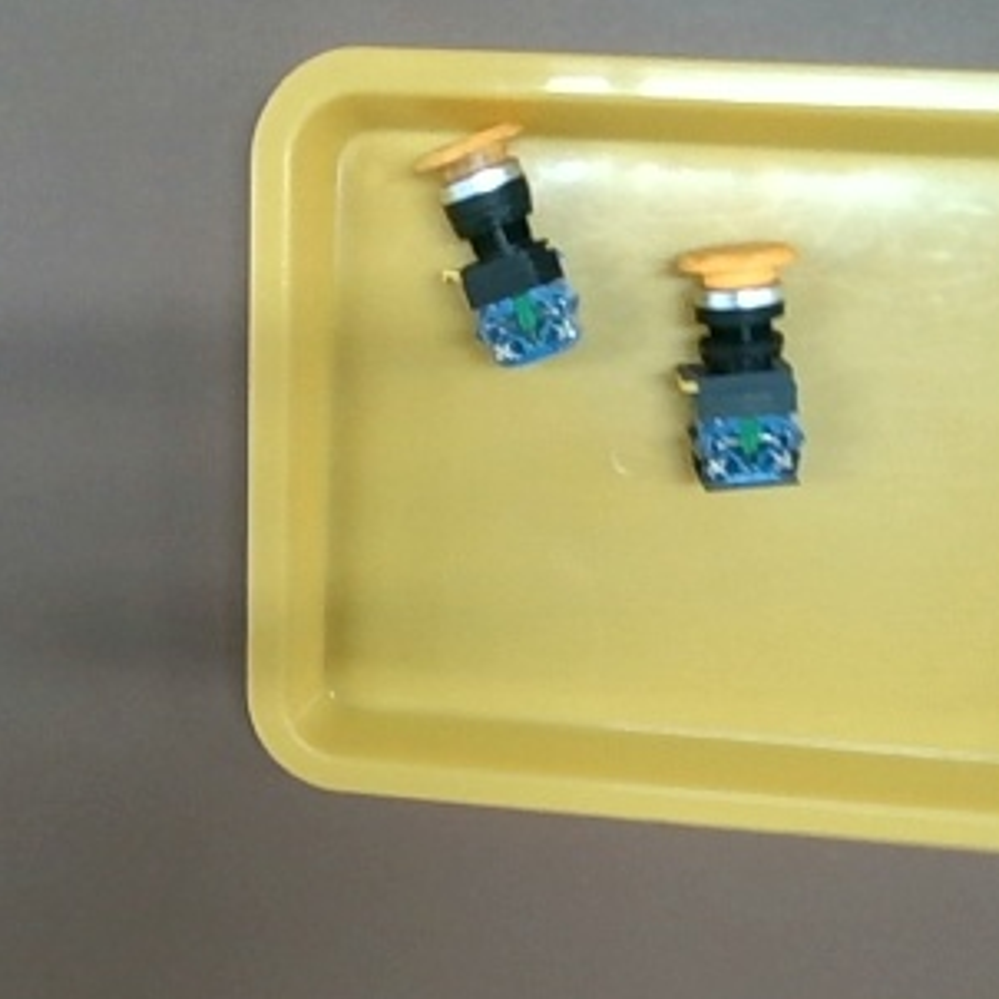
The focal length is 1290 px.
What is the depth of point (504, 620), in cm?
49.0
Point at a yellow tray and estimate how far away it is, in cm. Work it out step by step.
Pixel: (931, 640)
Opposite edges: (750, 823), (781, 66)
Size in pixels = sqrt((781 - 750)^2 + (823 - 66)^2) = 758 px
True size ≈ 26.1 cm
Distance from the camera = focal length * true size / size in pixels = 1290 * 26.1 / 758 = 44.4 cm
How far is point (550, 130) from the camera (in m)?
0.433
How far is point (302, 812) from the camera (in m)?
0.522
